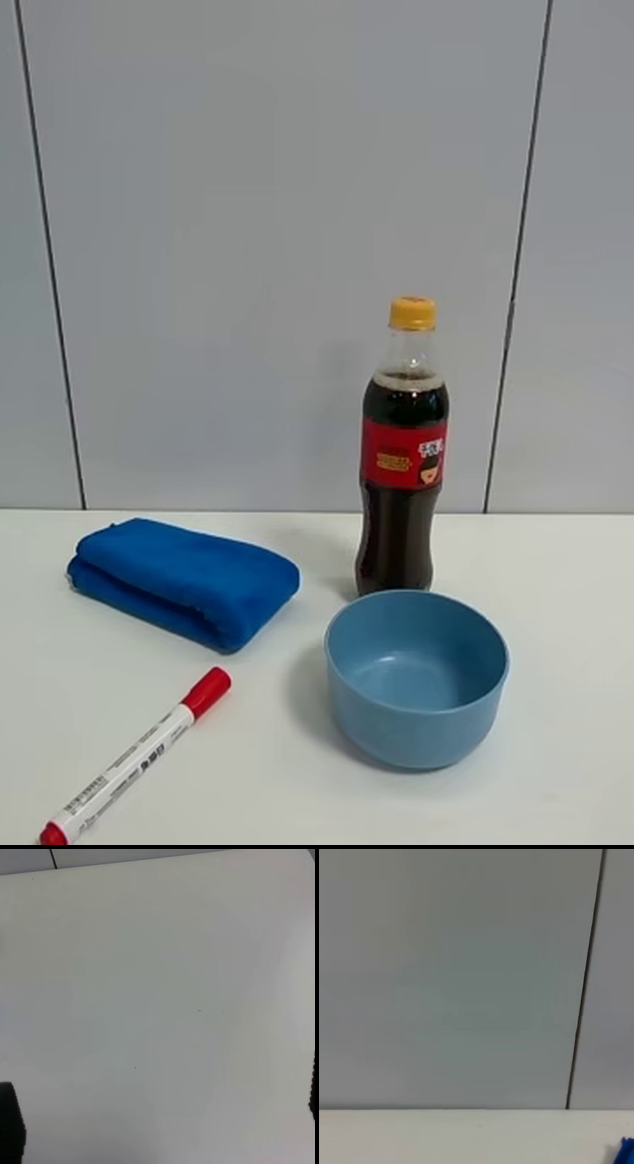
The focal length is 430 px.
Question: Which is nearer to the camera, would you say: pixel (395, 881) or pixel (549, 1095)?
Options: pixel (549, 1095) | pixel (395, 881)
Answer: pixel (395, 881)

Question: Which is nearer to the camera, would you say: pixel (559, 859) or pixel (556, 990)?
Options: pixel (559, 859) | pixel (556, 990)
Answer: pixel (559, 859)

Question: Which is nearer to the camera, would you say: pixel (489, 1124) or pixel (329, 877)?
Options: pixel (329, 877) | pixel (489, 1124)
Answer: pixel (329, 877)

Question: How far is pixel (324, 977) from where the picture was taken?
Options: 73.7 centimeters | 47.9 centimeters
Answer: 47.9 centimeters

Question: Could you tell me how far apart pixel (489, 1124) and pixel (556, 990) really are?
Options: 19.0 centimeters | 91.6 centimeters | 8.7 centimeters | 41.8 centimeters
Answer: 19.0 centimeters

Question: What is the true 3D distance from pixel (395, 881) to pixel (329, 877)?
Options: 6.4 centimeters | 3.2 centimeters
Answer: 6.4 centimeters

